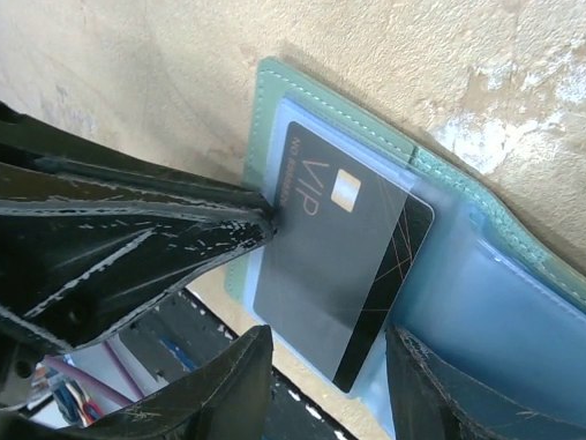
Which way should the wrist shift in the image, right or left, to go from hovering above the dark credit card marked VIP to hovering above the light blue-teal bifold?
right

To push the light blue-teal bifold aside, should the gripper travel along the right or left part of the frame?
right

